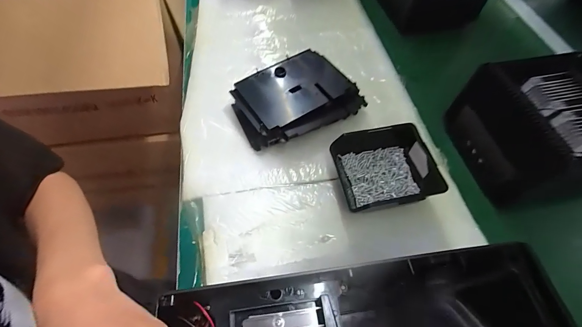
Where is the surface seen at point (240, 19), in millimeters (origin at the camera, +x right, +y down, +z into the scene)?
(-117, -337, 678)

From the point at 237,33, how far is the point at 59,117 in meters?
0.536

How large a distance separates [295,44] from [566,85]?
488 mm

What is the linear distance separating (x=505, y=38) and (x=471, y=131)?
0.592m

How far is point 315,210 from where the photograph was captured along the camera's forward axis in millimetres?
433

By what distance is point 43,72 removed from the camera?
0.707m

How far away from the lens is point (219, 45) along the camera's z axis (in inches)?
25.10

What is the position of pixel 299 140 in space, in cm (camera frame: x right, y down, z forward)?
(1.5, -4.0, 49.4)

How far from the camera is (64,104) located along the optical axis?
750 millimetres

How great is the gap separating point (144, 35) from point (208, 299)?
2.028 ft

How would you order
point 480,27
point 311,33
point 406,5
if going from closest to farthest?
point 311,33 < point 406,5 < point 480,27

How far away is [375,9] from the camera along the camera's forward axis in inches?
32.66

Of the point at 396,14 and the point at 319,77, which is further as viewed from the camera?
the point at 396,14

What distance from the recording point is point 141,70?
0.719m

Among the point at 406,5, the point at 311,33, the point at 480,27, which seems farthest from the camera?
the point at 480,27

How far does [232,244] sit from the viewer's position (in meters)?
0.409

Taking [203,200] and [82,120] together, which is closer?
[203,200]

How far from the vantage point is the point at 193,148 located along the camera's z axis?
0.498 m

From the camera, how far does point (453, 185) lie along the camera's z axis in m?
0.452

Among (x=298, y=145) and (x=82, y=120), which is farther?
(x=82, y=120)

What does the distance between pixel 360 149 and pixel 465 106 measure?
0.204m

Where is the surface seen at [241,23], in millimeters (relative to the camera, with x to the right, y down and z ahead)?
(-114, -327, 676)

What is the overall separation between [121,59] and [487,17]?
998 mm
